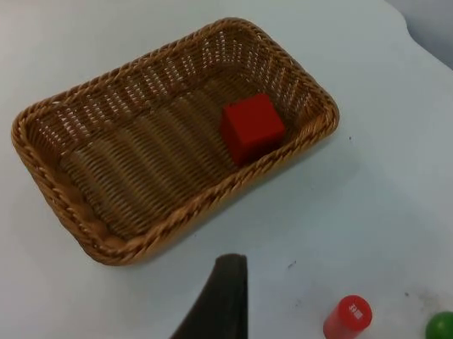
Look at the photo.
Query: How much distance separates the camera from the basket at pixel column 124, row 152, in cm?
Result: Approximately 54.6cm
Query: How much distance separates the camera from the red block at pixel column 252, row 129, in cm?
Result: Approximately 51.3cm
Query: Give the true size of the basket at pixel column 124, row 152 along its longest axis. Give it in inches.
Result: Approximately 11.5in
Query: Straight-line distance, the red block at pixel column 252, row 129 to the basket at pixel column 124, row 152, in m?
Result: Approximately 0.141m
